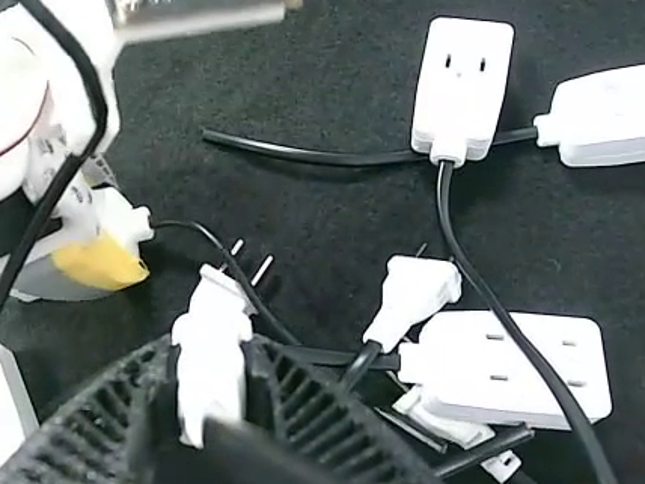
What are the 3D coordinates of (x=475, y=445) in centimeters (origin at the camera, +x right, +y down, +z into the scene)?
(4.6, 6.1, 21.1)

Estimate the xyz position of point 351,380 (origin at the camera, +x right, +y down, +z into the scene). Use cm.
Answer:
(0.9, 4.2, 20.7)

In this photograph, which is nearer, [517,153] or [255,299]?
[255,299]

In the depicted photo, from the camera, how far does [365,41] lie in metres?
0.288

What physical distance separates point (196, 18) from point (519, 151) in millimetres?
160

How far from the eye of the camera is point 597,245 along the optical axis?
24.2cm

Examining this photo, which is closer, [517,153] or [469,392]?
[469,392]

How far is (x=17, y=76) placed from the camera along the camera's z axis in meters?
0.154

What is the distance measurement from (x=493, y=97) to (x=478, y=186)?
0.031 m

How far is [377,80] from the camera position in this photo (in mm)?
279

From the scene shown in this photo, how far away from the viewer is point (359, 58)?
284mm

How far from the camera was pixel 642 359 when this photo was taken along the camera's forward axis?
22.4 cm

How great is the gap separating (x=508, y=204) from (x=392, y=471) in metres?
0.169

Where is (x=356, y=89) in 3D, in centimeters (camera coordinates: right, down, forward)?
(1.3, -6.0, 27.7)

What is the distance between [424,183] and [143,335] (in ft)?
0.376

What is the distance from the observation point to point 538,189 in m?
0.253

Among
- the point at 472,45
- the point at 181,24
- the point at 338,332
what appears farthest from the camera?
the point at 472,45

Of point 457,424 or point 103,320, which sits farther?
point 103,320

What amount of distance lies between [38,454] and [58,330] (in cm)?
15.0

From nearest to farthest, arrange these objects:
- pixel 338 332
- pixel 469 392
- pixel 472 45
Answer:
1. pixel 469 392
2. pixel 338 332
3. pixel 472 45

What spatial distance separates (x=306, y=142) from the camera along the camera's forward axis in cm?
26.7

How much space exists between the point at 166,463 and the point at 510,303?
0.123 m

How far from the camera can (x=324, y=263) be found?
0.797 feet
